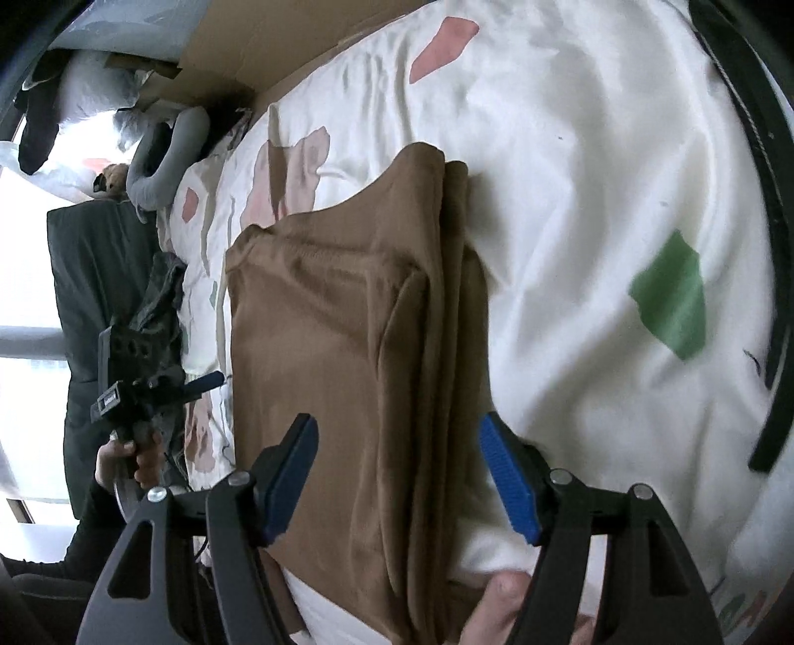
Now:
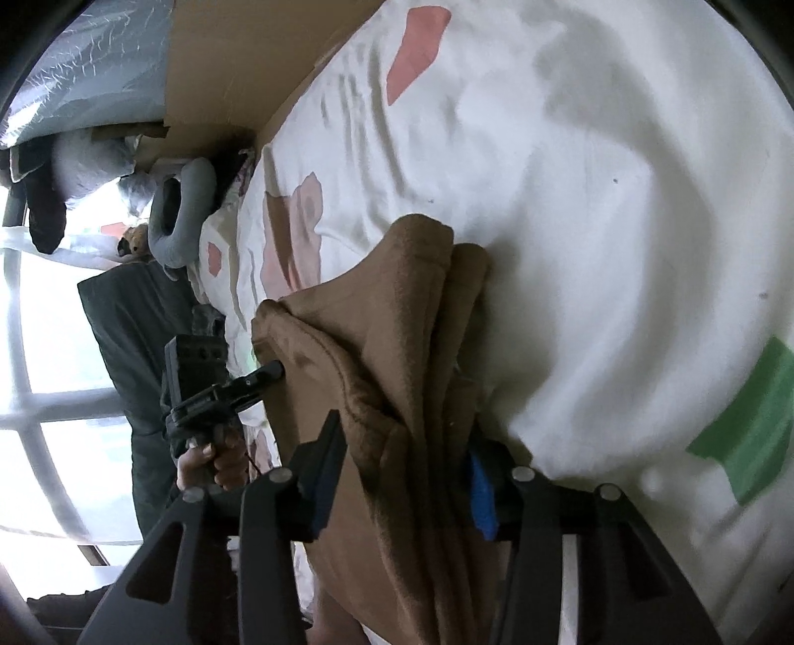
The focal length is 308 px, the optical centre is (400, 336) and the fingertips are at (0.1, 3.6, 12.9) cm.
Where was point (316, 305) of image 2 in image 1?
[311, 225]
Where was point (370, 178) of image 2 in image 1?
[382, 132]
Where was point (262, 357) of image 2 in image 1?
[232, 287]
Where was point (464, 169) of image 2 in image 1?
[463, 132]
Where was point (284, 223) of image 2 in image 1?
[281, 168]
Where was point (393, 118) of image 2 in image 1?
[411, 93]
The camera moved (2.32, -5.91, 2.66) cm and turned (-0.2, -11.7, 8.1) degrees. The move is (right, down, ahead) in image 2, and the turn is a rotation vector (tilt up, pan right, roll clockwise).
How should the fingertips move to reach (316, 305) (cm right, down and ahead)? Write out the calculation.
Match in image 1: (311, 225)
Lens distortion: too large to triangulate
Depth by eye ≈ 18.5 cm
Right of the camera ≈ -5.2 cm
Down from the camera ≈ -1.9 cm
From the fingertips = (right, down, depth) - fingertips = (-5.2, -1.9, 18.5) - (0.1, 3.6, 12.9) = (-5.3, -5.5, 5.6) cm
If I closed now, would that point be between the fingertips? no
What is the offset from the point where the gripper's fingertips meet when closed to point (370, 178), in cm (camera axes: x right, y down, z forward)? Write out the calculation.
Match in image 1: (382, 132)
Lens distortion: too large to triangulate
Depth by eye ≈ 17.5 cm
Right of the camera ≈ -1.9 cm
Down from the camera ≈ -10.0 cm
From the fingertips = (right, down, depth) - fingertips = (-1.9, -10.0, 17.5) - (0.1, 3.6, 12.9) = (-2.0, -13.6, 4.6) cm
If I closed now, would that point be between the fingertips? no
